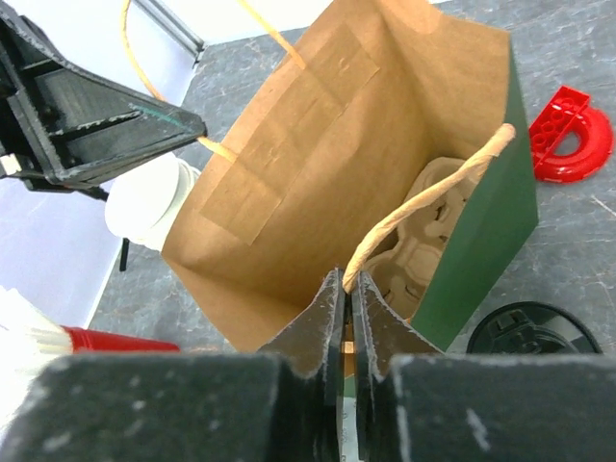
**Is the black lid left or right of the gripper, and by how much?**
Seen from the wrist camera, the black lid is offset from the fingertips by 12.0 centimetres to the right.

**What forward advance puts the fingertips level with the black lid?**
For the fingertips to be even with the black lid, the arm must advance 4.6 centimetres.

